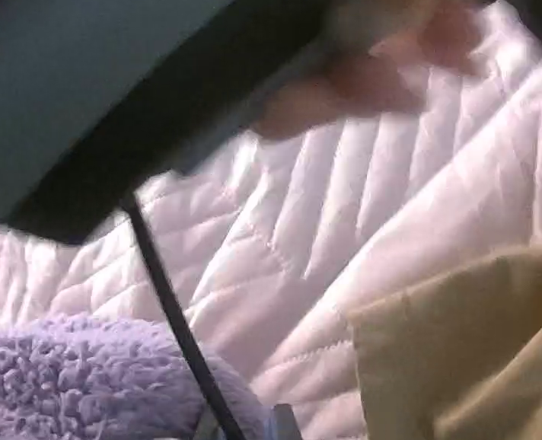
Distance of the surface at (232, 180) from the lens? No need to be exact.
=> 292 millimeters
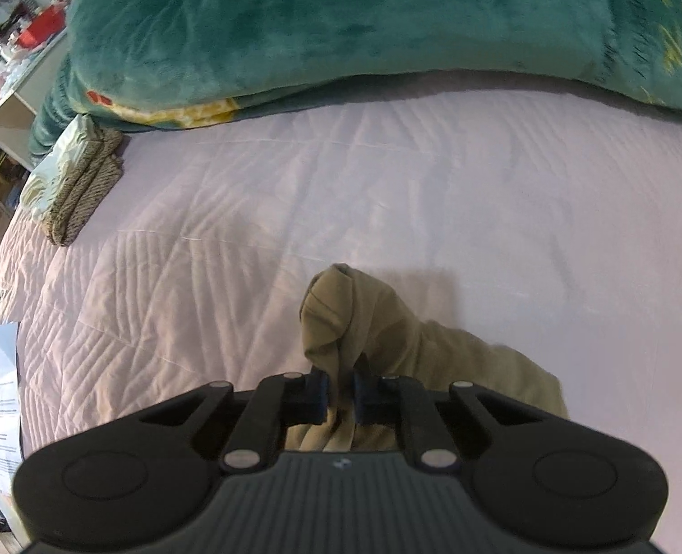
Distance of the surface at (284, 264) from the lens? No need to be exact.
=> 284 millimeters
